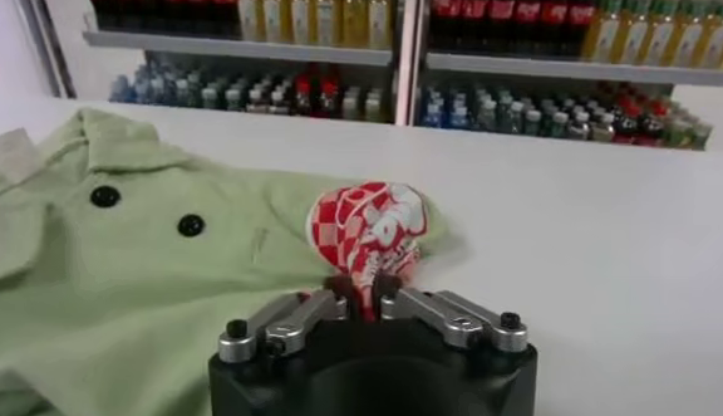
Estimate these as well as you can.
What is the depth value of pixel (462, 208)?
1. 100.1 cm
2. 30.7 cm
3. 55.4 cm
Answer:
2
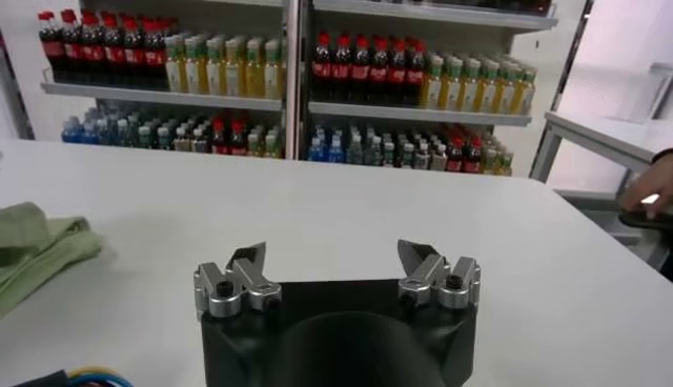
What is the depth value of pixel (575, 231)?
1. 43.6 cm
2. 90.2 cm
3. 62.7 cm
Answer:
1
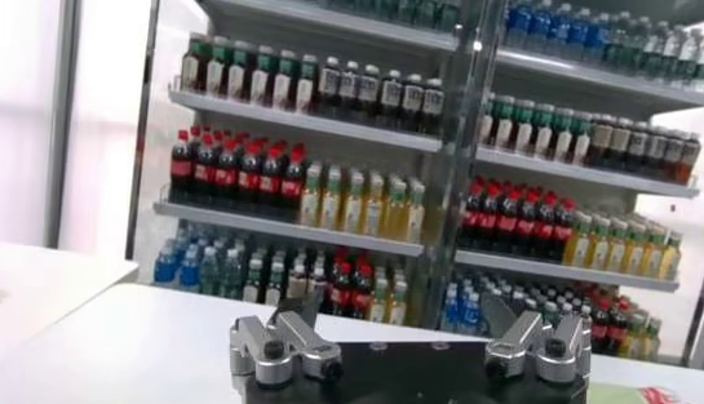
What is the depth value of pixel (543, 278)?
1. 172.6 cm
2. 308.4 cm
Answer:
1
